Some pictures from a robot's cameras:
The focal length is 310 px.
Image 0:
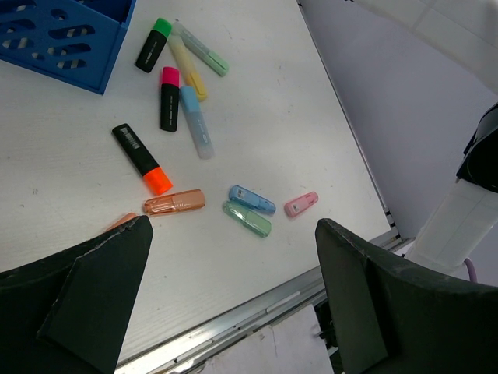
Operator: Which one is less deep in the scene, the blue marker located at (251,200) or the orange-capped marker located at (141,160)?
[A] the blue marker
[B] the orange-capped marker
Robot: B
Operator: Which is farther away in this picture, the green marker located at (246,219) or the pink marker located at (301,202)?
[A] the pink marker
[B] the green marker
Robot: A
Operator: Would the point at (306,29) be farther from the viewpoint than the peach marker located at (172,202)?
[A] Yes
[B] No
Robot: A
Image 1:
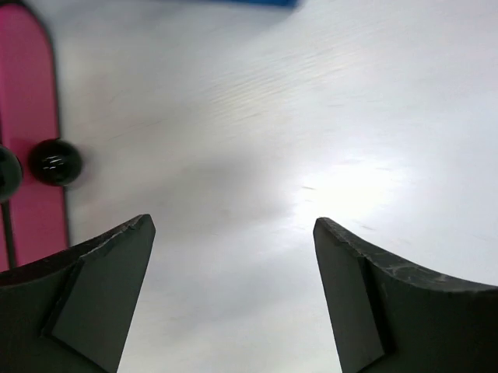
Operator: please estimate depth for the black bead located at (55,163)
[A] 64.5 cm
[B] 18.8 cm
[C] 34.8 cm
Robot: B
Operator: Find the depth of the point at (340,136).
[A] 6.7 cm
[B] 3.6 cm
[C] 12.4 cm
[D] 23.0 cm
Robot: D
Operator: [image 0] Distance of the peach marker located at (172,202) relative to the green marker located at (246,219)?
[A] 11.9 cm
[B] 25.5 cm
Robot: A
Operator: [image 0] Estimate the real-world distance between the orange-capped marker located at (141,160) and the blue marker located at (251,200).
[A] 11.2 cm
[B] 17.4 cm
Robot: B
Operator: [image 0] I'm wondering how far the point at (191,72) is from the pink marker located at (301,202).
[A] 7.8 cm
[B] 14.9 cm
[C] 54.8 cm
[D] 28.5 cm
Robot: D
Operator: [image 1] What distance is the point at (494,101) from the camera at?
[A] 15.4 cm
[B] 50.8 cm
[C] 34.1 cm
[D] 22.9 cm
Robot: D
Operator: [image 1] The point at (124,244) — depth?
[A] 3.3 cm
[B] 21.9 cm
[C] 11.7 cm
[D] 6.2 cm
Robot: C
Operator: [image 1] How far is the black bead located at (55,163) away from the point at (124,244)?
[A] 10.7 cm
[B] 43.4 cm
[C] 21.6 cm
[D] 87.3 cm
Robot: A
